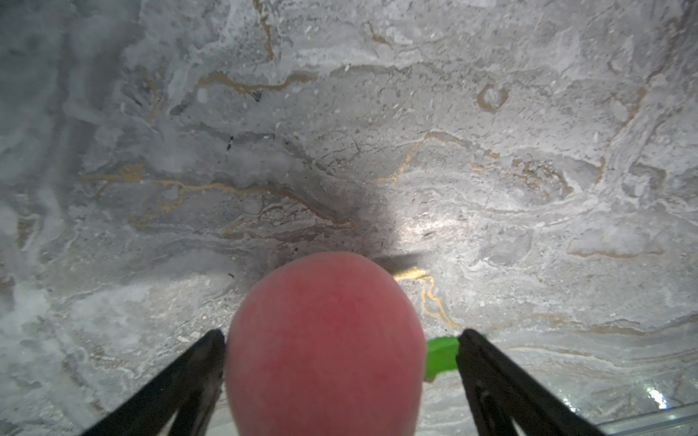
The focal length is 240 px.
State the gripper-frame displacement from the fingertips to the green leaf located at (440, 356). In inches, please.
right by 2.4; down by 2.4; forward by 1.3
